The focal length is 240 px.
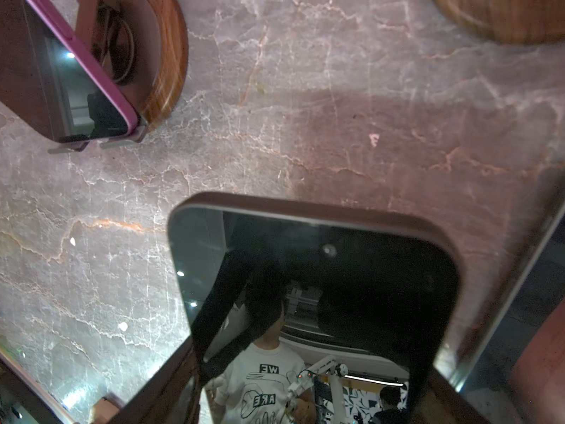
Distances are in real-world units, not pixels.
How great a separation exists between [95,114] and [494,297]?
8.10 inches

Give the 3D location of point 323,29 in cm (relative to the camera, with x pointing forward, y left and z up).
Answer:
(11.6, -2.1, 8.5)

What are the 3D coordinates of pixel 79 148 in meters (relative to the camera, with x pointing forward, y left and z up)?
(0.146, 0.120, 0.036)

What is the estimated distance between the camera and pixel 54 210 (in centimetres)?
21.2

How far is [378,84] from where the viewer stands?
10.9 cm

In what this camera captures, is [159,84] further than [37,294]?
No

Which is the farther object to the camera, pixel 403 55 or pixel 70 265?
pixel 70 265

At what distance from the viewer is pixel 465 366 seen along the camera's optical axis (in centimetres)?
10.4

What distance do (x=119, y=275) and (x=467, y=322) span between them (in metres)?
0.223

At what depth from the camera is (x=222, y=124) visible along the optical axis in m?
0.142

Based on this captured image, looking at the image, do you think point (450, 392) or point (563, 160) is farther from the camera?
point (563, 160)

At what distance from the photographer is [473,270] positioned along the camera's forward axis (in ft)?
0.332

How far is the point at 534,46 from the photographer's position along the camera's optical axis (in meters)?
0.087

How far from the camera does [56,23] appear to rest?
95 millimetres

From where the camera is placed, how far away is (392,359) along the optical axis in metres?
0.063

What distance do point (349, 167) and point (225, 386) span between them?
0.325ft

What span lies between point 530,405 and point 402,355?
0.087 m

